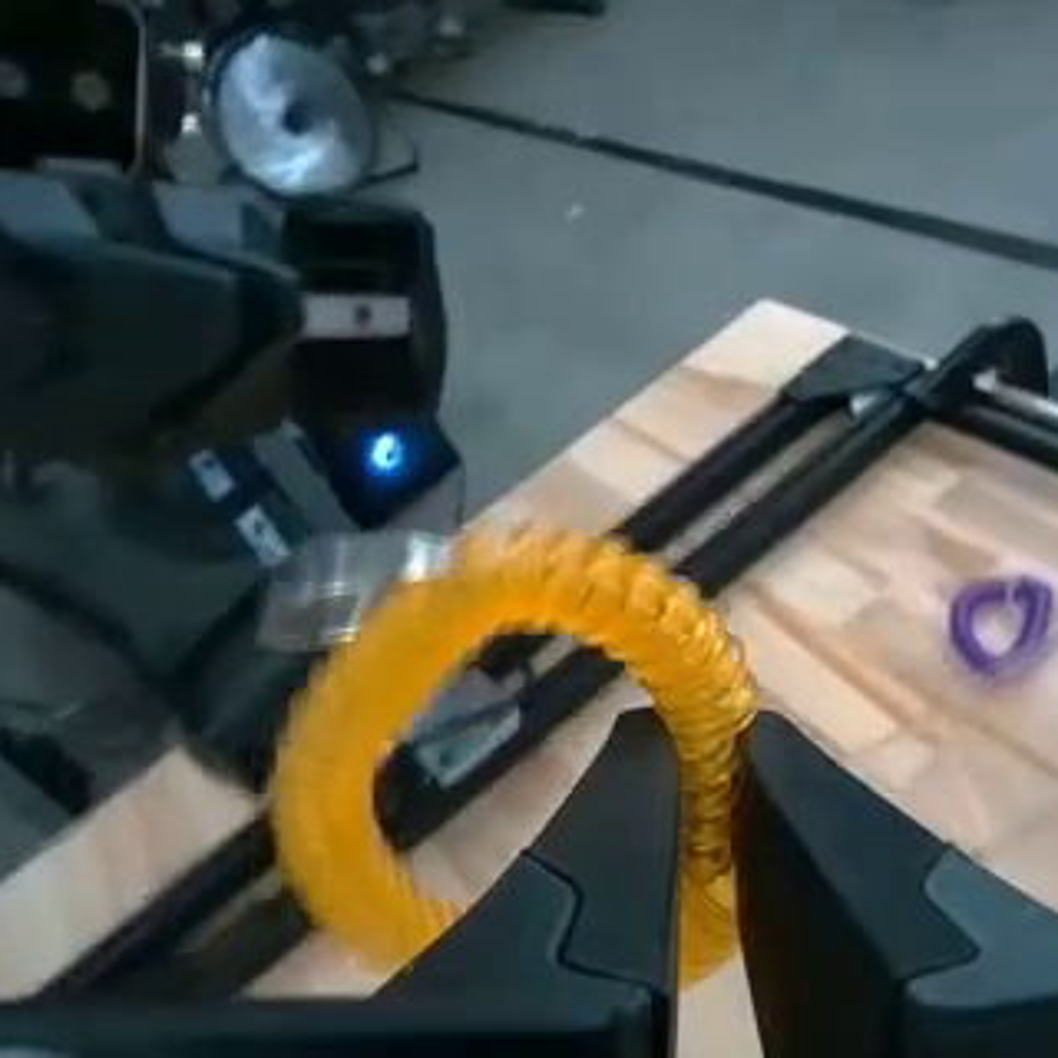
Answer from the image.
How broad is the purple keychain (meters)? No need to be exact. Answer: 0.04 m
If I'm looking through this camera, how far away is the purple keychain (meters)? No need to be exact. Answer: 0.50 m
